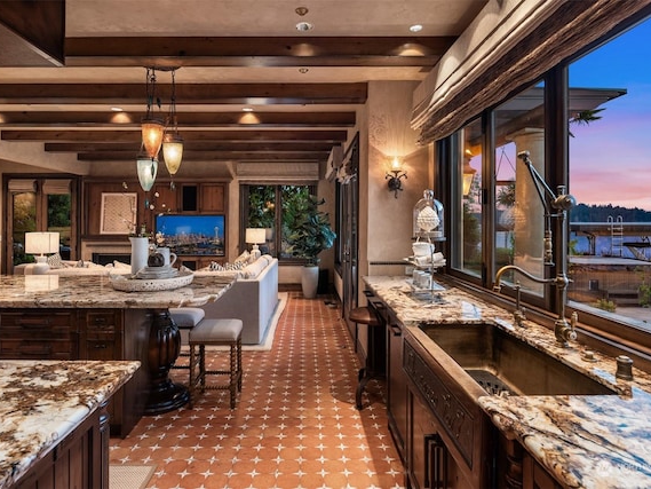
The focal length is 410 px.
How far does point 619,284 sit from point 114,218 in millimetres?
9165

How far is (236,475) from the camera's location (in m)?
2.29

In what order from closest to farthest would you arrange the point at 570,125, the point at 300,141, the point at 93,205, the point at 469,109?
the point at 570,125 < the point at 469,109 < the point at 300,141 < the point at 93,205

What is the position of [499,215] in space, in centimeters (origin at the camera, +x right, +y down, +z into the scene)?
(117, -19, 279)

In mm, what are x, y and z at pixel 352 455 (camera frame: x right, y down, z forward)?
(167, 1296, 2525)

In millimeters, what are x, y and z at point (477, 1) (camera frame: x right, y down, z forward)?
(954, -1525, 2599)

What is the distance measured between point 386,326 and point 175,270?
1679mm

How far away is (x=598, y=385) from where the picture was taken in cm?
129

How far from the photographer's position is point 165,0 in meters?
2.52

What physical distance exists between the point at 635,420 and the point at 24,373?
1.67 meters

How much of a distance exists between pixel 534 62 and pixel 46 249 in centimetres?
539

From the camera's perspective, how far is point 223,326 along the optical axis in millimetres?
3212

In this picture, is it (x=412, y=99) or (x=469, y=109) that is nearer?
(x=469, y=109)

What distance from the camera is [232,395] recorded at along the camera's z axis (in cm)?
314

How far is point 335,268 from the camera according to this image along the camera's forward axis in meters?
8.46

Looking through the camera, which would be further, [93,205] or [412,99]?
[93,205]

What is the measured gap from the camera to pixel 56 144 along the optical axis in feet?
24.4

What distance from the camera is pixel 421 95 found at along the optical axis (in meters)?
3.59

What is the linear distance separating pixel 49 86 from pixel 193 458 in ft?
13.1

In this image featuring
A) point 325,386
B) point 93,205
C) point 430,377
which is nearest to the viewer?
point 430,377

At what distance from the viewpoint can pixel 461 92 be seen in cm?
264

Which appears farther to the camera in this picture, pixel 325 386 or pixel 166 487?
pixel 325 386

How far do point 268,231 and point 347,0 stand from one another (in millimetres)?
6710
